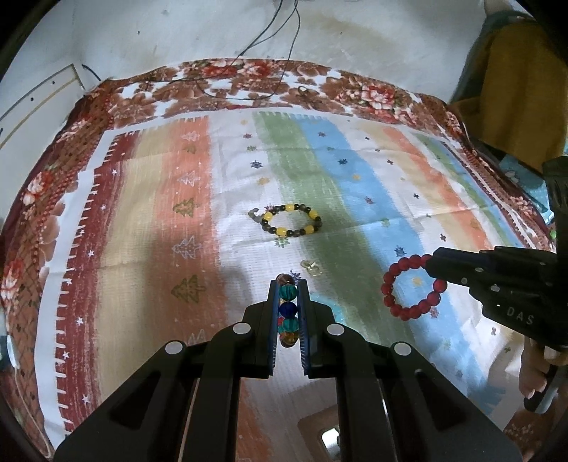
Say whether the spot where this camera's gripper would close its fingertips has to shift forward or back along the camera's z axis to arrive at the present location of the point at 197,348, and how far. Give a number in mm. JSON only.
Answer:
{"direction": "back", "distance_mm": 60}

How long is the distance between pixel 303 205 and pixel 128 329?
31.1cm

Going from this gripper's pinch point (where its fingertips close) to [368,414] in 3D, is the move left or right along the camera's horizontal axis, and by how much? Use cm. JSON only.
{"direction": "right", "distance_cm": 2.1}

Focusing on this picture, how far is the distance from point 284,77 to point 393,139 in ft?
1.576

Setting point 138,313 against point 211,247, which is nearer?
point 138,313

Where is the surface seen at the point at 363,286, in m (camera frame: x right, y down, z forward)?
(0.104, 0.071, 0.283)

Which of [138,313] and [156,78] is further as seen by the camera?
[156,78]

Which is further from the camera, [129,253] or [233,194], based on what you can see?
[233,194]

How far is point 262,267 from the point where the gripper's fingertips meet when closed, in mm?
148

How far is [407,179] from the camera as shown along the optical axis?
1.534 ft

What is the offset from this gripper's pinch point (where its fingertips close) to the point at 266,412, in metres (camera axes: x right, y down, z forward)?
(-0.022, 0.146, 0.037)

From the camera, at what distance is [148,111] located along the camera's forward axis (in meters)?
0.477

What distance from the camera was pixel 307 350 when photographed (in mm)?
72

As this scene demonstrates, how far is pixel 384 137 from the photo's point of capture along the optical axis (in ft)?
1.940

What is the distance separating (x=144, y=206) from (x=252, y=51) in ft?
2.733

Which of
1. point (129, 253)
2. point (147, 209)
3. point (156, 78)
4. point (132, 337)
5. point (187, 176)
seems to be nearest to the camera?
point (132, 337)

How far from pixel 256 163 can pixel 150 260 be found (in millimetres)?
257

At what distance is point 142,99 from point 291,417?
0.856 m

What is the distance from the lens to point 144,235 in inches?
10.51

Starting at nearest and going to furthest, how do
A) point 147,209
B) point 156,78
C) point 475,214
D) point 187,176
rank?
1. point 147,209
2. point 187,176
3. point 475,214
4. point 156,78

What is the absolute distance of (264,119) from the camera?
1.656 ft

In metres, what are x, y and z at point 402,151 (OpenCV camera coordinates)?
(0.347, -0.254, 0.564)

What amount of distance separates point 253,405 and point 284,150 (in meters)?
0.444

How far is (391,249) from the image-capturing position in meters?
0.331

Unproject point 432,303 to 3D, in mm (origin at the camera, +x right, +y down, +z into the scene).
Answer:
(128, 61, 155)

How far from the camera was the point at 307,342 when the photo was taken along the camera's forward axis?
75mm

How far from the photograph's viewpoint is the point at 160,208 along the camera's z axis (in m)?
0.300
